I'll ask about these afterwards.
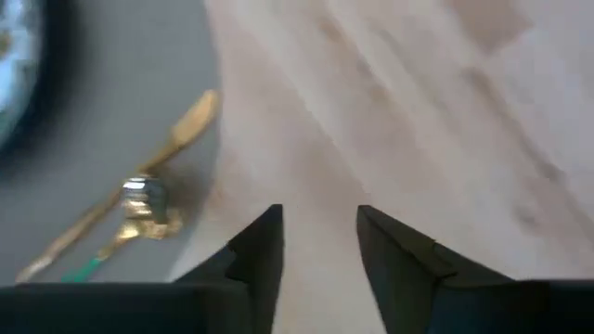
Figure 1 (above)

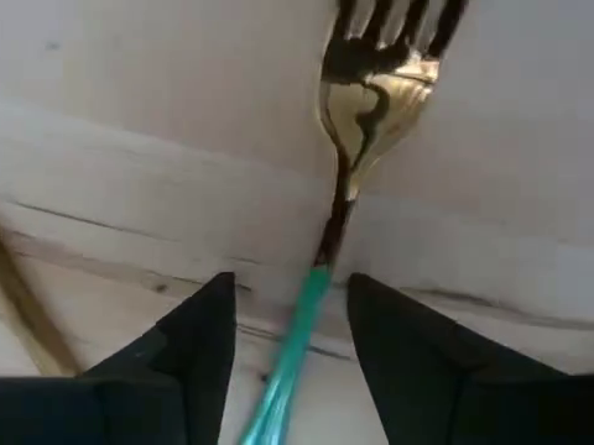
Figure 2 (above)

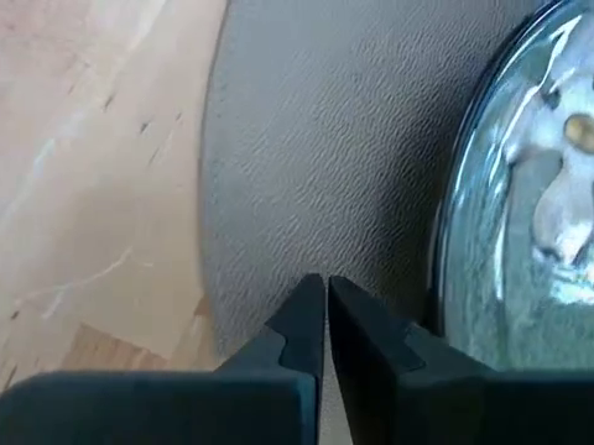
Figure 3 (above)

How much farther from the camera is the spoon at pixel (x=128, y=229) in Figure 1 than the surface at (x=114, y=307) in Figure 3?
4.3 inches

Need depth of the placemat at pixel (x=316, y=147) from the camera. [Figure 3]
approximately 4.5 inches

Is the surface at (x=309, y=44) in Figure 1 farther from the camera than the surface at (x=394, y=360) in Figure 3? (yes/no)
yes

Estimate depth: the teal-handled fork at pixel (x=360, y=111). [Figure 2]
approximately 3.7 inches

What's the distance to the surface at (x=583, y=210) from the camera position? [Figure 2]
approximately 4.0 inches

